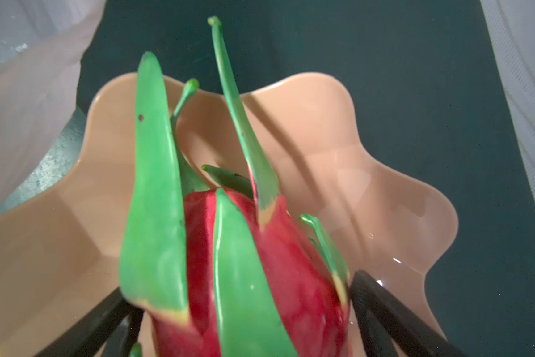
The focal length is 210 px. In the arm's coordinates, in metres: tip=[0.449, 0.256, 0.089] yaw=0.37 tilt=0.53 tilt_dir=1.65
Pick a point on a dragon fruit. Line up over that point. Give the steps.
Dragon fruit: pixel (239, 288)
Spot straight below the gripper: (243, 285)
Error right in the image: about -0.006 m
Error up in the image: about 0.015 m
Image right, in the arm's axes = (cos(yaw), sin(yaw)) = (cos(0.37), sin(0.37)) = (0.932, 0.362)
Image up, in the arm's axes = (-sin(yaw), cos(yaw)) = (-0.362, 0.932)
Move = error right * image right + error up * image up = -0.006 * (0.932, 0.362) + 0.015 * (-0.362, 0.932) = (-0.011, 0.012) m
Goal = tip + move = (0.449, 0.256) + (-0.011, 0.012) = (0.438, 0.268) m
Distance to move = sqrt((-0.011)^2 + 0.012^2) = 0.016 m
Lined up to begin with (within 0.02 m)? 0.016 < 0.02, so yes
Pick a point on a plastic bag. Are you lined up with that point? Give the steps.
Plastic bag: pixel (17, 32)
Spot straight below the gripper: (243, 285)
Error right in the image: about -0.146 m
Error up in the image: about 0.138 m
Image right, in the arm's axes = (cos(yaw), sin(yaw)) = (cos(0.37), sin(0.37)) = (0.932, 0.362)
Image up, in the arm's axes = (-sin(yaw), cos(yaw)) = (-0.362, 0.932)
Move = error right * image right + error up * image up = -0.146 * (0.932, 0.362) + 0.138 * (-0.362, 0.932) = (-0.186, 0.076) m
Goal = tip + move = (0.449, 0.256) + (-0.186, 0.076) = (0.263, 0.332) m
Distance to move = sqrt((-0.186)^2 + 0.076^2) = 0.201 m
Lined up (within 0.02 m)? 0.201 >= 0.02, so no
